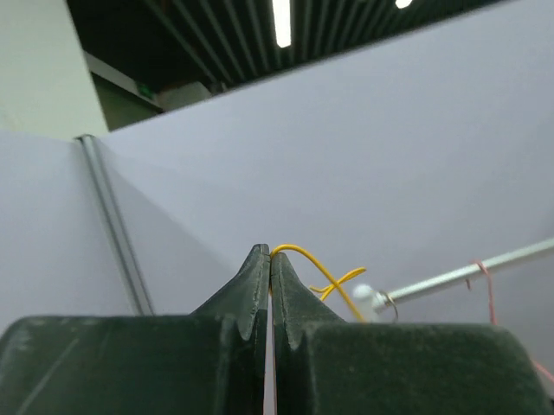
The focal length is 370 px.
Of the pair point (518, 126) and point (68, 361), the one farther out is point (518, 126).
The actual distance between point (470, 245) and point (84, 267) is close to 0.701 meters.
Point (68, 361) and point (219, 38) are 3.408 meters apart.
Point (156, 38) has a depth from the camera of 2.844 meters.
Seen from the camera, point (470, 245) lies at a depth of 0.717 meters.
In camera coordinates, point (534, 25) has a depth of 0.678 meters.
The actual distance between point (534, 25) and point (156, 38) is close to 2.749 meters.
